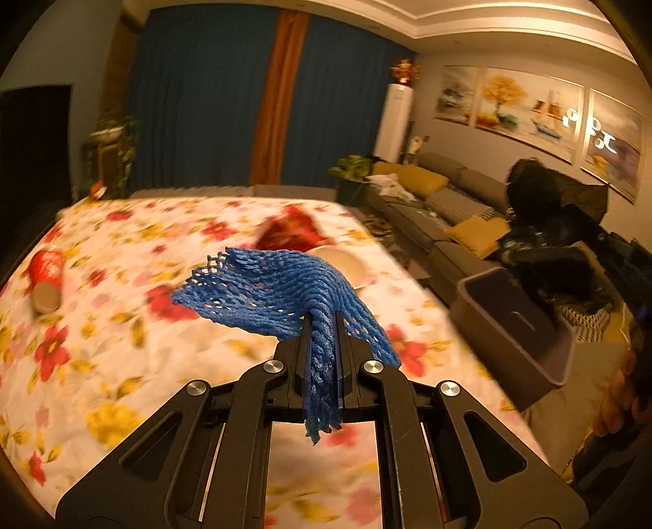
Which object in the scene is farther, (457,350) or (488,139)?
(488,139)

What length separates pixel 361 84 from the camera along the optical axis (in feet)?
8.612

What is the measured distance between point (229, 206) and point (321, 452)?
51.9cm

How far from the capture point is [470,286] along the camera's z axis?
1.116 feet

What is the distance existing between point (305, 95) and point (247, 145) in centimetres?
92.9

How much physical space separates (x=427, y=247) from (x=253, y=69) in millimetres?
2645

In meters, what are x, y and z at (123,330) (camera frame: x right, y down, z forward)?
(-0.224, 0.080, 0.204)

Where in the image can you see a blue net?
(277, 293)

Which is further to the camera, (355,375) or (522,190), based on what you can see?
(522,190)

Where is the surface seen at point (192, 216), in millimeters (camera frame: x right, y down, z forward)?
(-273, -90, 465)

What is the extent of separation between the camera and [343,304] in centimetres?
12.9

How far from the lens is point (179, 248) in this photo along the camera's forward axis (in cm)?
36.2

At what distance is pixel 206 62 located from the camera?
1.899 metres

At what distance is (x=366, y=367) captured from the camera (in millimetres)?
77

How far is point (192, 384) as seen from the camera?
2.54 inches

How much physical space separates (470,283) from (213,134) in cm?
296.3

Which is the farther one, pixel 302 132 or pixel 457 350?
pixel 302 132

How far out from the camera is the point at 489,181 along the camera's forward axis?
6.132 feet
